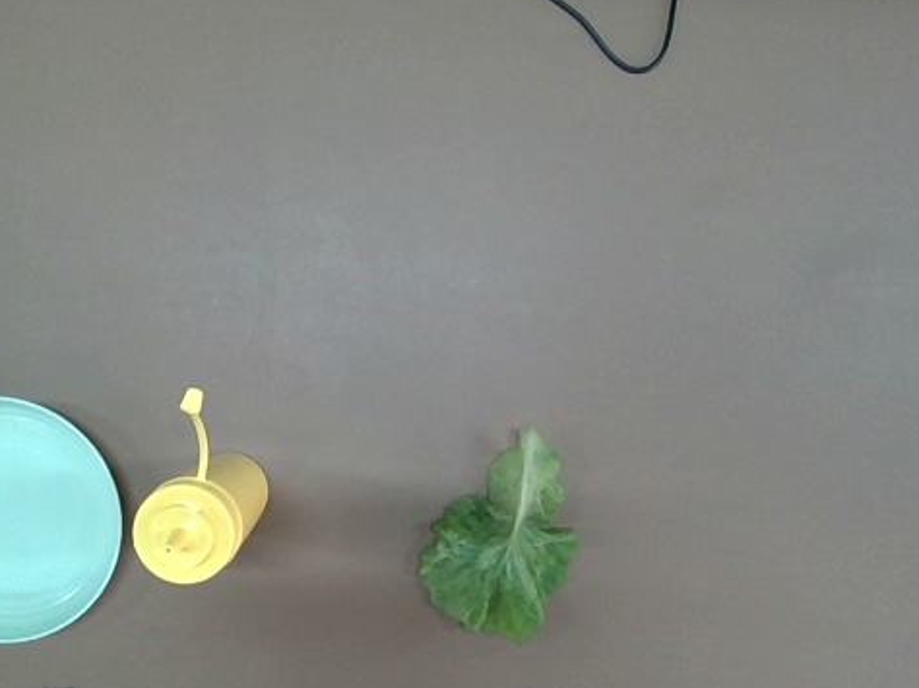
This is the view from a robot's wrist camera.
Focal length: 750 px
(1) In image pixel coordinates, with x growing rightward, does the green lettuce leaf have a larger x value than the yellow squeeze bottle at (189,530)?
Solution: yes
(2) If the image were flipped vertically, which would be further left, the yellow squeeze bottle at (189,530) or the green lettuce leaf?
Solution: the yellow squeeze bottle
